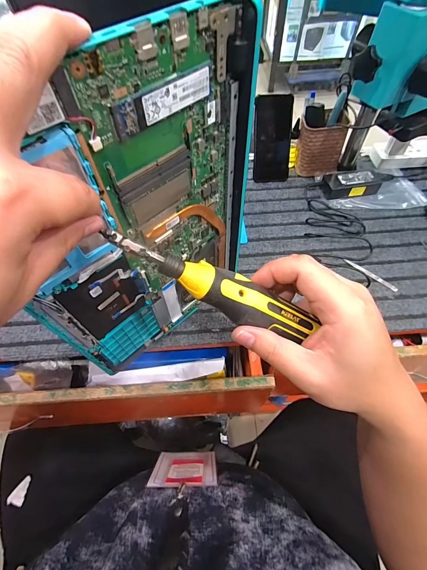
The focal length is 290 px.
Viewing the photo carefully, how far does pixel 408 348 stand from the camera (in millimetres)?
420

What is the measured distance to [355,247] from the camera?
0.520m

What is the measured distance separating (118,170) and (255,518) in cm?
39.4

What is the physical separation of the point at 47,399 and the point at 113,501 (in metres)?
0.160

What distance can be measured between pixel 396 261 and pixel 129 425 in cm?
90.8

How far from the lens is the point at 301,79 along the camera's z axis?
92.28 inches

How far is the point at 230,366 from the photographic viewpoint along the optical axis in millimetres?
495

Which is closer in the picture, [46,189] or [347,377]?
[46,189]

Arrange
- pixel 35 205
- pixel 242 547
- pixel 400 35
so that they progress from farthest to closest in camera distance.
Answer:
pixel 400 35
pixel 242 547
pixel 35 205

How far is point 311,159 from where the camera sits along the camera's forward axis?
60.0 cm

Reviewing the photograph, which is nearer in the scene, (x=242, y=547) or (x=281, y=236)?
(x=242, y=547)

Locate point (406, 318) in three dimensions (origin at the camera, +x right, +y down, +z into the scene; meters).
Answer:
(0.302, 0.053, 0.446)

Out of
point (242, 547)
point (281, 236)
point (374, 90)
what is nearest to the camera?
point (242, 547)

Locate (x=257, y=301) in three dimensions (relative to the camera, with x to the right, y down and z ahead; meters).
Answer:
(0.034, 0.013, 0.218)

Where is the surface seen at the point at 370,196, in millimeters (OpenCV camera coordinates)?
(326, -185, 593)

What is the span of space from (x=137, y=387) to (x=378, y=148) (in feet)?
2.288

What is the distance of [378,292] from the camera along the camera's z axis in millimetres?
471

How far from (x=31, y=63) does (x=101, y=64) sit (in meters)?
0.053

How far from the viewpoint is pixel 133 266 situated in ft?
0.925

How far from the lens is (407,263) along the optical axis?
503 mm

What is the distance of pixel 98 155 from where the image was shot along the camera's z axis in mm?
183

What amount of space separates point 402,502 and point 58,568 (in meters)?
0.303
